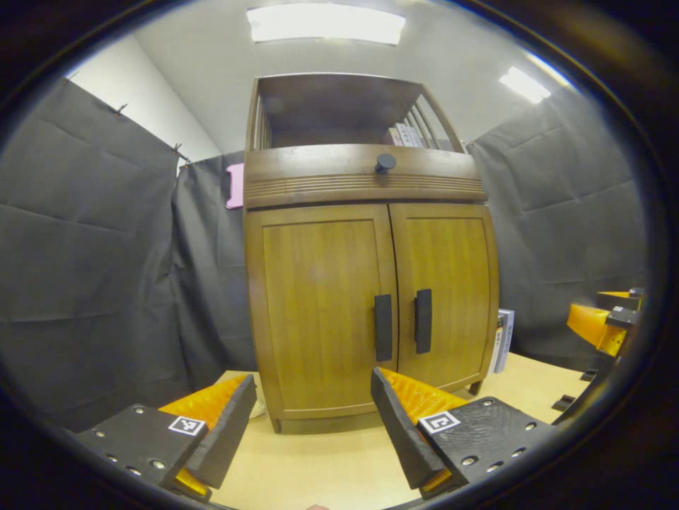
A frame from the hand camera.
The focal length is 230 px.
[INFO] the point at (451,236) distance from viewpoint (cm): 38.2
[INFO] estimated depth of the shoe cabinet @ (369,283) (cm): 34.9
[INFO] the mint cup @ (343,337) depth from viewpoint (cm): Not in this picture.
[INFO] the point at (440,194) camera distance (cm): 39.1
